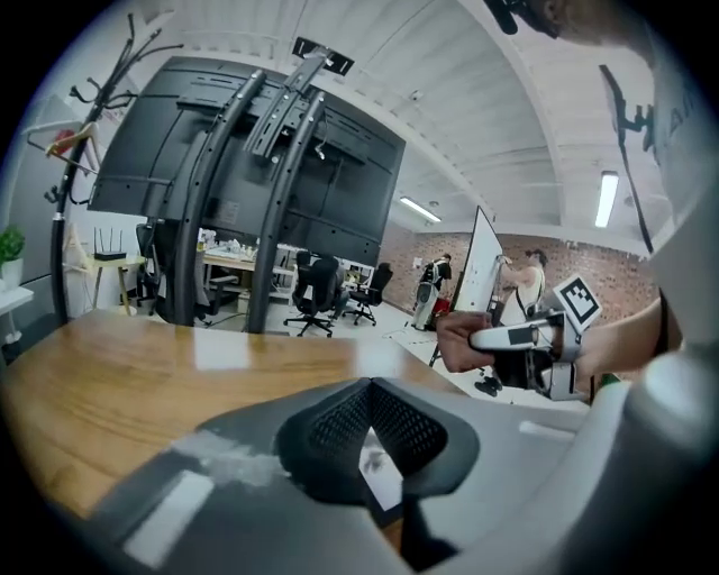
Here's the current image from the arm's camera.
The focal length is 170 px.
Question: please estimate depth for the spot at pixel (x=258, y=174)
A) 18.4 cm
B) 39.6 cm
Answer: B

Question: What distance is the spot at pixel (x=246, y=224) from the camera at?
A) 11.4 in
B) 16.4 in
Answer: B

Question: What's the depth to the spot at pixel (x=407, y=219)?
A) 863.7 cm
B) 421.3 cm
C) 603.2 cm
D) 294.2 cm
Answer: B

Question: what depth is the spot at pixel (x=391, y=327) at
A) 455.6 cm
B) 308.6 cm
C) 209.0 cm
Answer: B

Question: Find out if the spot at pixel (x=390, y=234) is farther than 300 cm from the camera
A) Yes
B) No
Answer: A

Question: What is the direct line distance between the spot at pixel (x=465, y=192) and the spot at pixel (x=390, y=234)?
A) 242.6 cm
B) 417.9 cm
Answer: A

